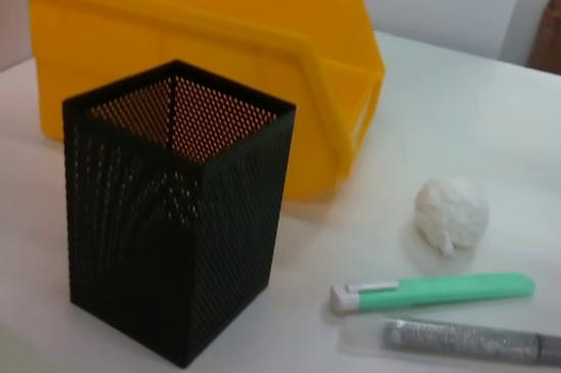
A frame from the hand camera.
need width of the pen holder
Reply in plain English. From the image, the width of the pen holder is estimated at 0.096 m.
